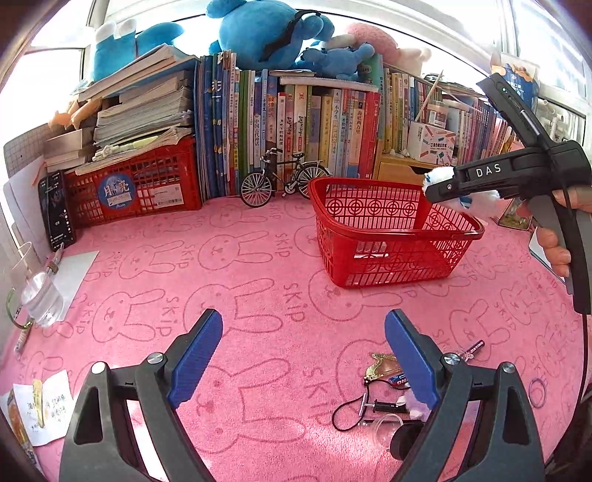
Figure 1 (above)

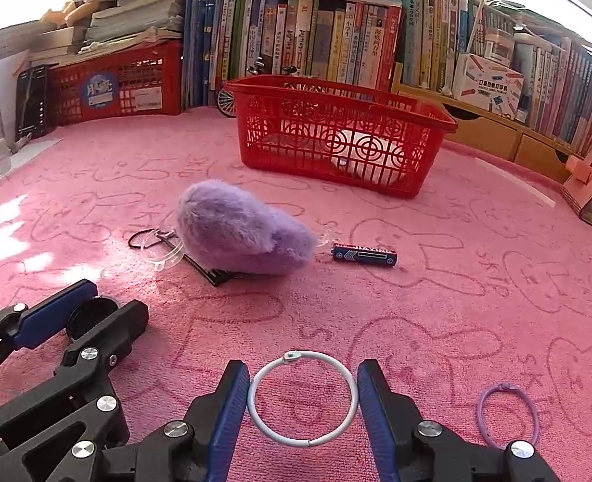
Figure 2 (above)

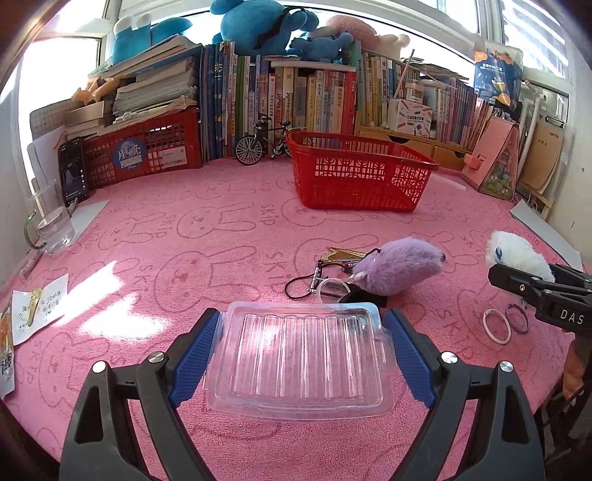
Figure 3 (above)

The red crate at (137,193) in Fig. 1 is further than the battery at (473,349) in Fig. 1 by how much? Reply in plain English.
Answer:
Depth difference is 18.3 cm.
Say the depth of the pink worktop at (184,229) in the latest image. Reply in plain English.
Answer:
Estimated at 24.9 cm.
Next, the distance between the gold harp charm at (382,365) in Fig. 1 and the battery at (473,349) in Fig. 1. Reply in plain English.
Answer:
Best guess: 10.8 cm.
